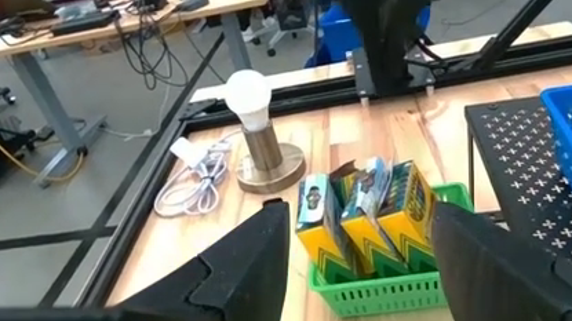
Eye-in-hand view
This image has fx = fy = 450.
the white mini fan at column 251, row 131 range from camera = 58.7 cm
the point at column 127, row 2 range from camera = 229.3 cm
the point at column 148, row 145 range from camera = 274.8 cm
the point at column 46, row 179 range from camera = 265.4 cm
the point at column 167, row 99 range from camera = 324.0 cm
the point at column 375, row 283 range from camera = 37.6 cm
